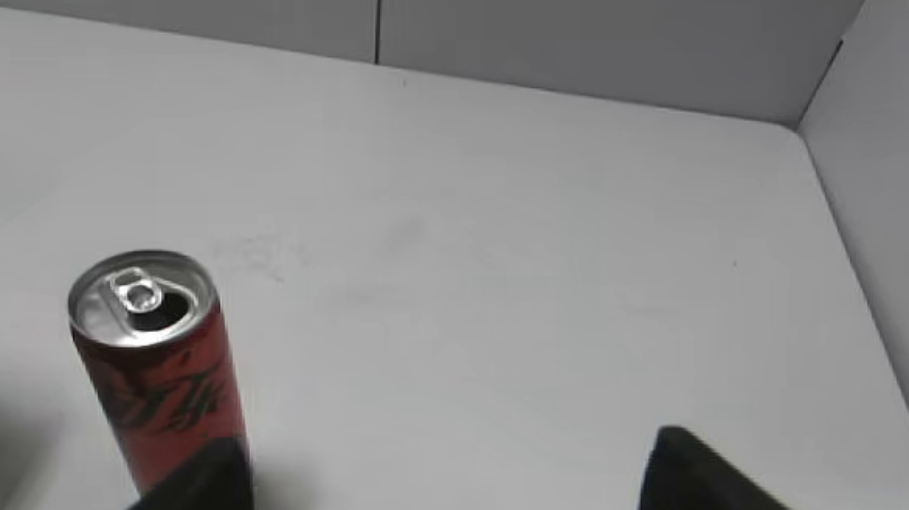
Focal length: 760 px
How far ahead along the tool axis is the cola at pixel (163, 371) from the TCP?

The along-axis distance from the fingertips to the cola at pixel (163, 371) works out to 0.150 m.

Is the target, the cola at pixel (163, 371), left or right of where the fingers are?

With the gripper as reference, the cola at pixel (163, 371) sits to the left.

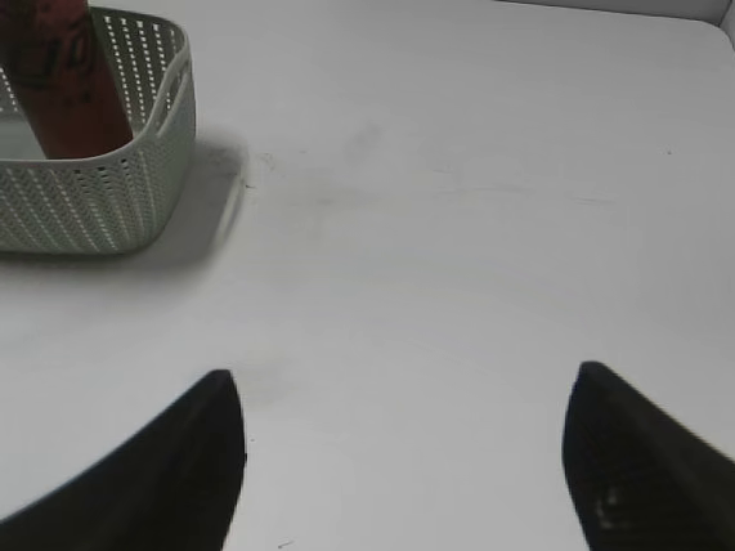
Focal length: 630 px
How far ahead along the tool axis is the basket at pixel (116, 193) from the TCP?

The along-axis distance from the fingertips to the basket at pixel (116, 193) works out to 0.227 m.

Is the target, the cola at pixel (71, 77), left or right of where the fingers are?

With the gripper as reference, the cola at pixel (71, 77) sits to the left.

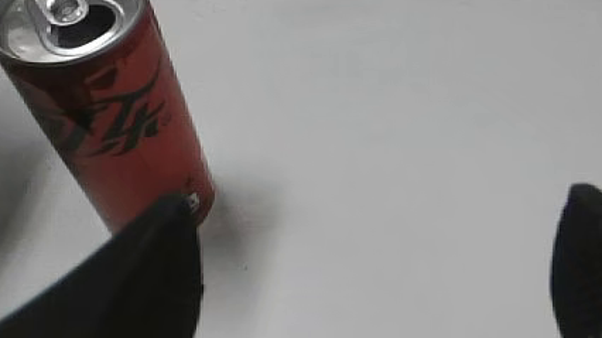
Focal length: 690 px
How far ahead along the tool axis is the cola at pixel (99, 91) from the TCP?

The along-axis distance from the fingertips to the cola at pixel (99, 91) works out to 0.120 m.

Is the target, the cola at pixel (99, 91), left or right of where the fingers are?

With the gripper as reference, the cola at pixel (99, 91) sits to the left.

